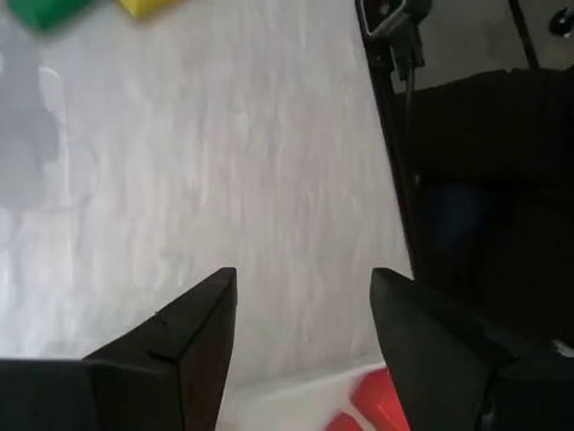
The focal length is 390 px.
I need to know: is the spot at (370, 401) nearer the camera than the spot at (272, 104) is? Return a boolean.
True
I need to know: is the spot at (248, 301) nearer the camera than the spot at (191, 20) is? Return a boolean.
True
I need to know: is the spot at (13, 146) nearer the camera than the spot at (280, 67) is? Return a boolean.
True
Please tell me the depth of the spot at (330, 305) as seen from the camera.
25.5 centimeters.
